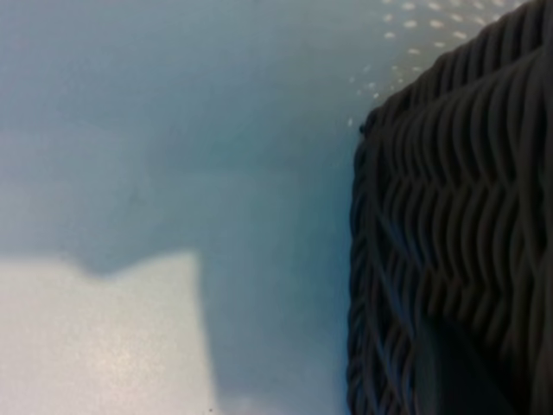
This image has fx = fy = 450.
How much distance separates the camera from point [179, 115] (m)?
0.142 m
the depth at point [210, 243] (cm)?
16.0 cm
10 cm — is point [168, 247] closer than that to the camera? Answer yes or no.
No
